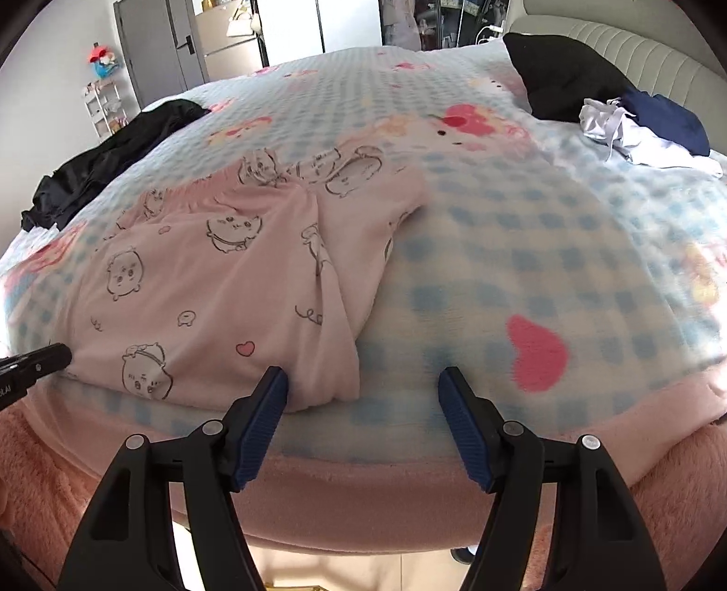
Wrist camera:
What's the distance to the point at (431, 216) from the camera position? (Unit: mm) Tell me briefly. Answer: The depth of the point at (431, 216) is 157 mm.
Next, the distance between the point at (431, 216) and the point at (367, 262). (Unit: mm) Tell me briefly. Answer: Measured in 3D, the distance from the point at (431, 216) to the point at (367, 262) is 51 mm.
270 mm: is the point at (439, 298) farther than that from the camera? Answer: no
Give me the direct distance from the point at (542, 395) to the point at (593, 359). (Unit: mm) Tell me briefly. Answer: distance from the point at (542, 395) to the point at (593, 359) is roughly 34 mm
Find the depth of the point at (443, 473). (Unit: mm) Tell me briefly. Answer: The point at (443, 473) appears at a camera distance of 88 mm.
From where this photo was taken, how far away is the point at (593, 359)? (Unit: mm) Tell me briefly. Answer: The depth of the point at (593, 359) is 97 mm.
